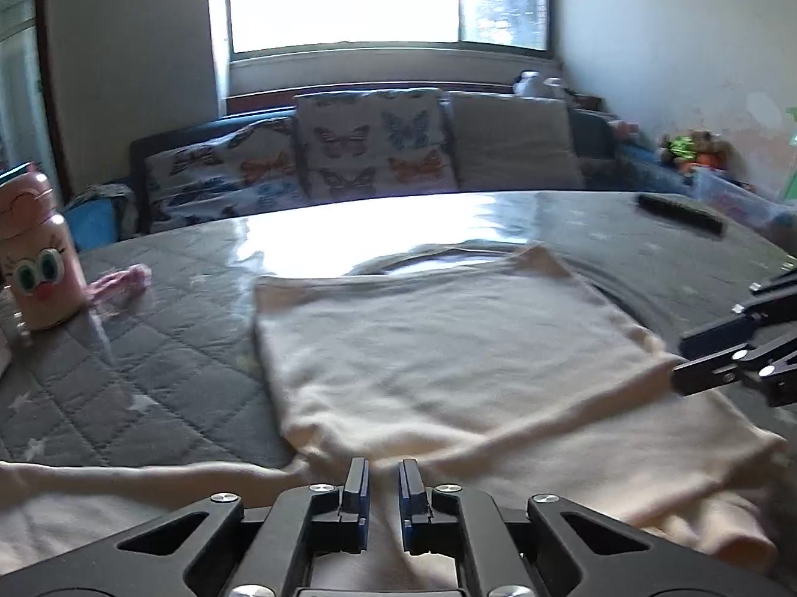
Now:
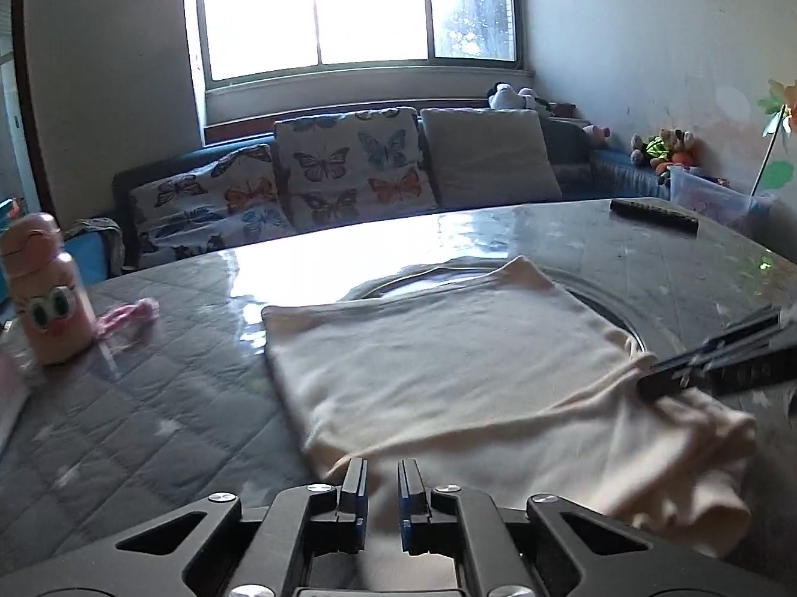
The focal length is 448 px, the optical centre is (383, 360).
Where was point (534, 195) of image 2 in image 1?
[557, 185]
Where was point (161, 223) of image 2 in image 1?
[175, 192]
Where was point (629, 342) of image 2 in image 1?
[652, 343]
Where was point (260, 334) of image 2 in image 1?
[251, 306]
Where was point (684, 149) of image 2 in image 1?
[712, 151]
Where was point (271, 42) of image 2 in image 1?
[297, 17]
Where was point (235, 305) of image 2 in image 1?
[230, 276]
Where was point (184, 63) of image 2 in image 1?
[206, 34]
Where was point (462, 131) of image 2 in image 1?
[486, 116]
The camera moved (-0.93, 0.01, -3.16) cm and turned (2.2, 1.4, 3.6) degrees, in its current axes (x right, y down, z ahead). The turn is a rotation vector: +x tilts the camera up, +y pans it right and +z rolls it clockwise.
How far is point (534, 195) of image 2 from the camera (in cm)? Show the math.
Same point in image 1: (557, 185)
Lens distortion: too large to triangulate
Depth by eye ≈ 183.7 cm
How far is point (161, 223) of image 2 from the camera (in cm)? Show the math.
Same point in image 1: (175, 192)
Lens distortion: too large to triangulate
Depth by eye ≈ 152.2 cm
